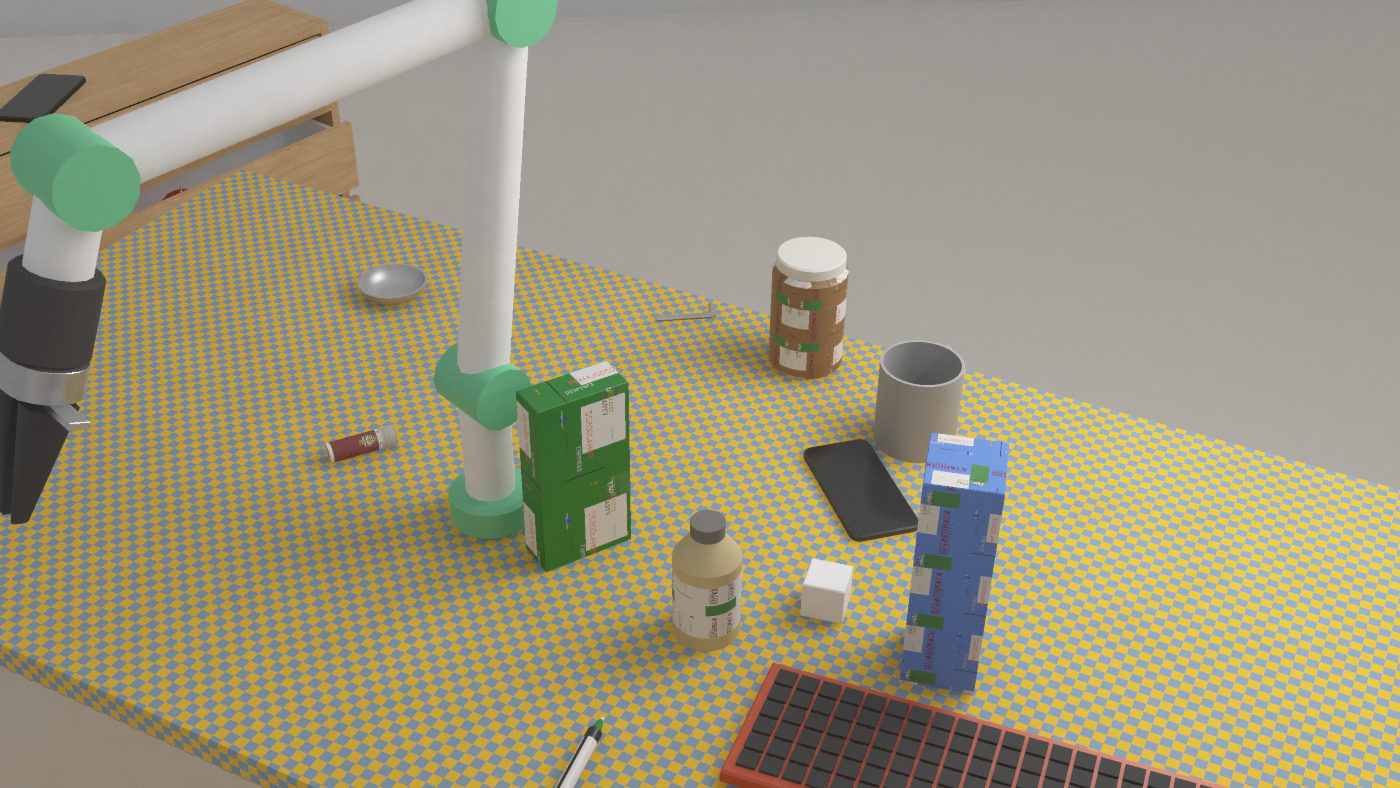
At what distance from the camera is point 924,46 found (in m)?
4.153

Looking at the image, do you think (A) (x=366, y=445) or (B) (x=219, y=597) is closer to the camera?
(B) (x=219, y=597)

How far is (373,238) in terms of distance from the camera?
76.16 inches

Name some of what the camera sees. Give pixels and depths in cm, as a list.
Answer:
- jar [808,307]: 163.1 cm
- hex key [689,316]: 178.4 cm

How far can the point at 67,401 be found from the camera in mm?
1084

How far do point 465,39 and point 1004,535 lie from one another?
0.679m

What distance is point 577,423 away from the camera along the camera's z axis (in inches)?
53.31

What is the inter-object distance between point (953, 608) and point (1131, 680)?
18.7cm

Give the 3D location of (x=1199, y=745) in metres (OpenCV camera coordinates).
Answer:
(0.404, 0.284, 1.261)

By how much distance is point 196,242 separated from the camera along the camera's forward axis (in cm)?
192.1

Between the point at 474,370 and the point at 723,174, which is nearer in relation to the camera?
the point at 474,370

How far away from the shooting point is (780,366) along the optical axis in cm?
168.7

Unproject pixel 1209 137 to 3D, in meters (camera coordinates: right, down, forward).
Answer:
(1.211, -0.610, 3.710)

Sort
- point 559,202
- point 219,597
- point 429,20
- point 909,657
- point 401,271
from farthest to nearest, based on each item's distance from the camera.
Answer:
point 559,202
point 401,271
point 219,597
point 909,657
point 429,20

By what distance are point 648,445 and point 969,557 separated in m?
0.455

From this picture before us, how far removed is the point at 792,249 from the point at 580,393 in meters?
0.390

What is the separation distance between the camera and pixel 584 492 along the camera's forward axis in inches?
55.12

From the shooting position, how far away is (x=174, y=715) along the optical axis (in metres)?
1.274
